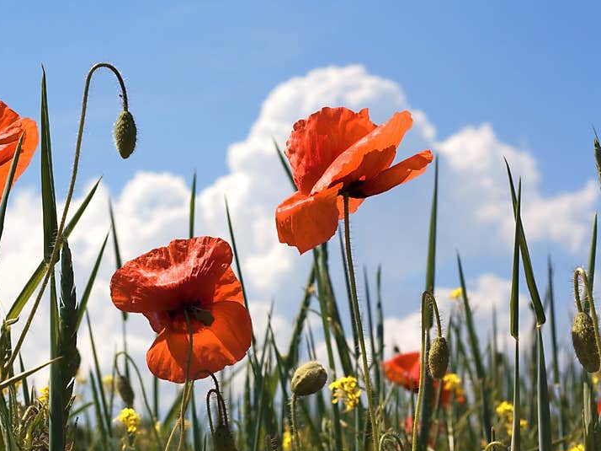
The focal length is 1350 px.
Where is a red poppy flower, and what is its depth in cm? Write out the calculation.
Location: (339, 169)
Endpoints: (277, 231), (406, 111)
Span in the image = √((406 - 277)² + (231 - 111)²) = 176 px
Physical span ≈ 7.7 cm
Depth = focal length × physical span / span in the image = 1350 × 7.7 / 176 = 59.1 cm
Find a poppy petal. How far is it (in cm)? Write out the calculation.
Location: (172, 276)
Endpoints: (112, 297), (232, 253)
Span in the image = √((232 - 112)² + (297 - 253)²) = 128 px
Physical span ≈ 5.6 cm
Depth = focal length × physical span / span in the image = 1350 × 5.6 / 128 = 59.1 cm
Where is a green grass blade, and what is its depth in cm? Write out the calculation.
Location: (47, 175)
Endpoints: (40, 66), (47, 261)
Span in the image = √((47 - 40)² + (261 - 66)²) = 195 px
Physical span ≈ 7.5 cm
Depth = focal length × physical span / span in the image = 1350 × 7.5 / 195 = 51.9 cm
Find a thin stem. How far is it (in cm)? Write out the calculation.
Location: (66, 204)
Endpoints: (7, 368), (109, 65)
Span in the image = √((109 - 7)² + (368 - 65)²) = 320 px
Physical span ≈ 12.1 cm
Depth = focal length × physical span / span in the image = 1350 × 12.1 / 320 = 51.0 cm
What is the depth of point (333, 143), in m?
0.60
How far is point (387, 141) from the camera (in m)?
0.58
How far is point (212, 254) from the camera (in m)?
0.58
